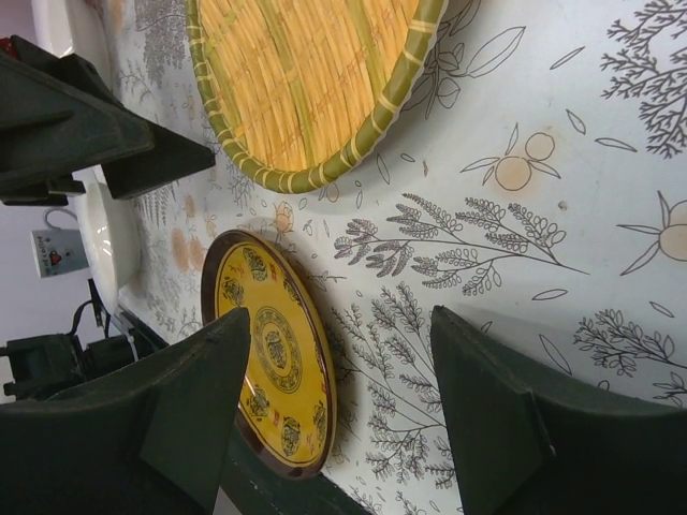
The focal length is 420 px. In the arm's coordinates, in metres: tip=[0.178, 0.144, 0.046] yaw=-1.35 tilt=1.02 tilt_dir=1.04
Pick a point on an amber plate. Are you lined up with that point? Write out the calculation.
Amber plate: pixel (287, 407)
Going straight down, the gripper lands at: (409, 295)
Offset right in the image ≈ -0.092 m
Offset up in the image ≈ -0.096 m
Image right, in the arm's axes = (cos(yaw), sin(yaw)) = (cos(-1.35), sin(-1.35)) = (0.219, -0.976)
Image up, in the arm's axes = (-sin(yaw), cos(yaw)) = (0.976, 0.219)
Move = offset right × image right + offset up × image up = -0.092 × (0.219, -0.976) + (-0.096) × (0.976, 0.219) = (-0.114, 0.069) m
New position = tip + move = (0.178, 0.144) + (-0.114, 0.069) = (0.064, 0.213) m
Distance to move = √((-0.114)² + 0.069²) = 0.133 m
Lined up (within 0.02 m)? 0.133 ≥ 0.02, so no
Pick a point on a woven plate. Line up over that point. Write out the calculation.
Woven plate: pixel (306, 79)
Going straight down, the gripper lands at: (409, 295)
Offset right in the image ≈ -0.050 m
Offset up in the image ≈ 0.087 m
Image right, in the arm's axes = (cos(yaw), sin(yaw)) = (cos(-1.35), sin(-1.35)) = (0.219, -0.976)
Image up, in the arm's axes = (-sin(yaw), cos(yaw)) = (0.976, 0.219)
Move = offset right × image right + offset up × image up = -0.050 × (0.219, -0.976) + 0.087 × (0.976, 0.219) = (0.074, 0.068) m
New position = tip + move = (0.178, 0.144) + (0.074, 0.068) = (0.252, 0.212) m
Distance to move = √(0.074² + 0.068²) = 0.100 m
Lined up to begin with (within 0.02 m)? 0.100 ≥ 0.02, so no
